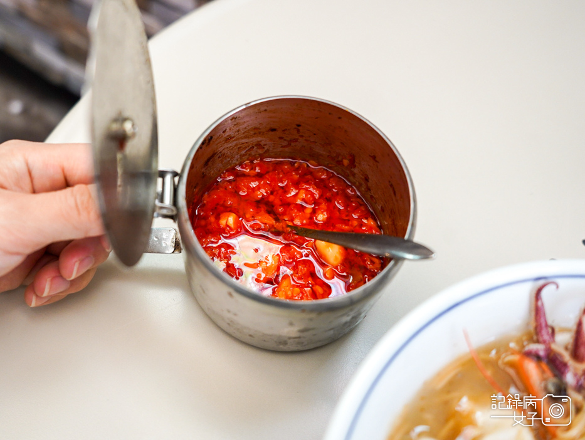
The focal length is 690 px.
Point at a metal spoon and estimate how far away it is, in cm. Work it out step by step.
Pixel: (370, 243)
Edge pixels: (288, 225), (434, 254)
Apparent size = sqrt((434 - 288)^2 + (254 - 225)^2) = 149 px
Real size ≈ 5.3 cm
Distance = focal length * real size / apparent size = 690 * 5.3 / 149 = 24.5 cm
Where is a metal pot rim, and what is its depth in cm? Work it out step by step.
Pixel: (251, 294)
Edge pixels: (178, 194), (400, 264)
Apparent size = sqrt((400 - 178)^2 + (264 - 194)^2) = 233 px
Real size ≈ 7.9 cm
Distance = focal length * real size / apparent size = 690 * 7.9 / 233 = 23.4 cm
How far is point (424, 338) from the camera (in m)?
0.226
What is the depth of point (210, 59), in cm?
35.1
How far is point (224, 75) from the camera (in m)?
0.348
